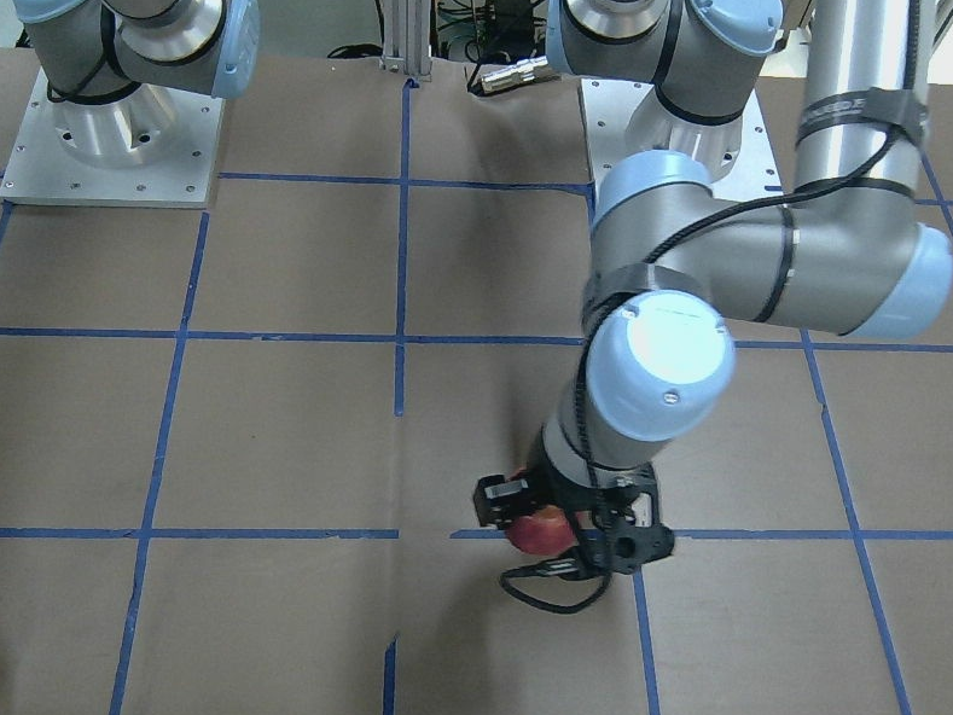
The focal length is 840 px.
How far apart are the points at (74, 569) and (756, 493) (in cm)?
70.1
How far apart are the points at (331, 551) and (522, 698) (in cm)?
23.3
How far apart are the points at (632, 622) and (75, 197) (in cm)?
82.7
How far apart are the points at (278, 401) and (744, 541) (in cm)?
51.8
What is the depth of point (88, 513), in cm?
84.9
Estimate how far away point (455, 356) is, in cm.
96.2
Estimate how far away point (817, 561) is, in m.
0.861
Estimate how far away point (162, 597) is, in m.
0.808
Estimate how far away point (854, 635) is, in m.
0.827
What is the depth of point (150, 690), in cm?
76.9
